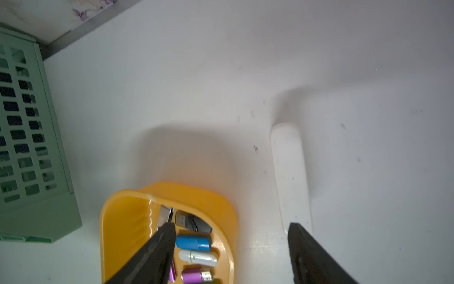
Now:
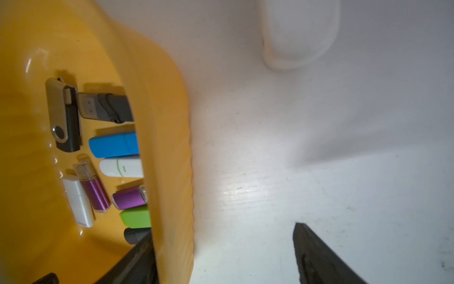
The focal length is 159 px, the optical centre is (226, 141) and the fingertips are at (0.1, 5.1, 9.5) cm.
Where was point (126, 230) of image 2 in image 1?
out of view
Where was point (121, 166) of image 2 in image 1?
[192, 255]
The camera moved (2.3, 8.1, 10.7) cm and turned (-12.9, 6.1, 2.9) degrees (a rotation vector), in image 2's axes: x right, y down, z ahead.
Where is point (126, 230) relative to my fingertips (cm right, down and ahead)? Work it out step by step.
Match in image 1: out of view, so can't triangulate
Depth by eye ≈ 16.1 cm
Right of the camera ≈ -10.1 cm
Down from the camera ≈ 8.4 cm
From the fingertips = (right, down, depth) - fingertips = (-10.1, 8.4, 16.1) - (0.1, 5.1, 9.5) = (-10.2, 3.3, 6.6) cm
If I closed now, would that point be between the fingertips? no
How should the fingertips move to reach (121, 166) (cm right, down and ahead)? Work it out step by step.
Match in image 1: (192, 255)
Lens distortion: small
Corrected for the turn = (192, 255) rotated by (12.9, -6.1, -2.9) degrees = (184, 211)
Parallax in x = 184 - 121 = 63 px
Pixels from centre = 184 - 226 = -42 px
Depth = (focal length · move right - pixels from centre · move ahead) / parallax = (159 · 2.3 - (-42) · 10.7) / 63 = (365.7 - (-449.4)) / 63 = 815.1 / 63 = 12.9 cm
Right of the camera = (x - centre x) · depth / focal length = (121 - 226) · 12.9 / 159 = -8.5 cm
Down from the camera = (y - centre y) · depth / focal length = (166 - 141) · 12.9 / 159 = 2.0 cm
From the fingertips = (right, down, depth) - fingertips = (-8.5, 2.0, 12.9) - (0.1, 5.1, 9.5) = (-8.6, -3.1, 3.4) cm
If I closed now, would that point be between the fingertips? no
